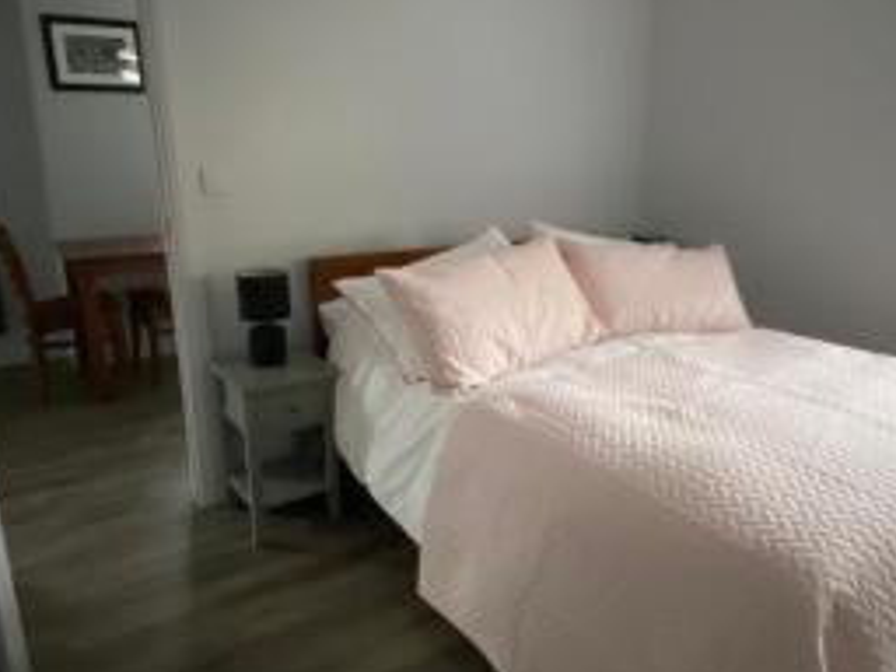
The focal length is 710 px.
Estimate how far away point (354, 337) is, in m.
2.410
